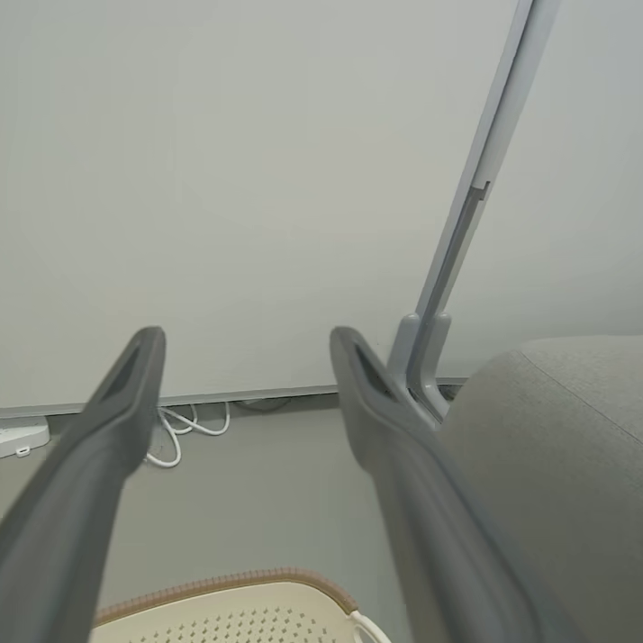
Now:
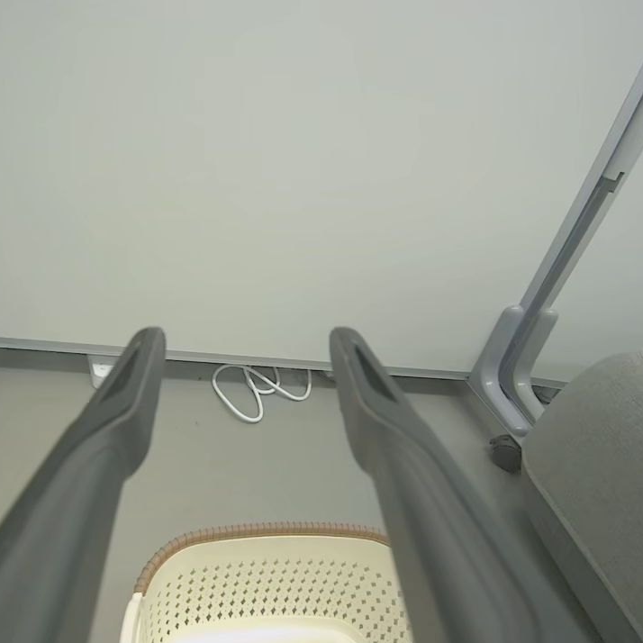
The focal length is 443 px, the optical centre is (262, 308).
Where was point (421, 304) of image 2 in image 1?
[324, 323]
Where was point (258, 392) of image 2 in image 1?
[175, 432]
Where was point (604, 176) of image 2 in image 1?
[473, 186]
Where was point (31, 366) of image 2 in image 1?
out of view
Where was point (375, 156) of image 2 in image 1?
[258, 186]
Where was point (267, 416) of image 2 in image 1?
[184, 458]
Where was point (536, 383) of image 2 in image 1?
[441, 382]
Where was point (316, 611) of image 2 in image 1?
out of view
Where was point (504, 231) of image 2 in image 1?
[392, 246]
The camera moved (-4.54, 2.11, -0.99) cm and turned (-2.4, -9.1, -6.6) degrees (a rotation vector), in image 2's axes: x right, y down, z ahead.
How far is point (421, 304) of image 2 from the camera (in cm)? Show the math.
Match in image 1: (324, 323)
Lens distortion: small
Corrected for the turn = (324, 323) rotated by (2.4, 9.1, 6.6) degrees = (397, 316)
Parallax in x = 397 - 421 = -24 px
Pixels from centre = 397 - 262 = 135 px
Depth = (focal length * move right - pixels from centre * move ahead) / parallax = (443 * (-4.54) - 135 * (-0.99)) / (-24) = (-2011.22 - (-133.65)) / (-24) = -1877.57 / (-24) = 78.2 cm
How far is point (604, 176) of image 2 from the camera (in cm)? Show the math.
Match in image 1: (473, 186)
Lens distortion: too large to triangulate
Depth by eye ≈ 69.9 cm
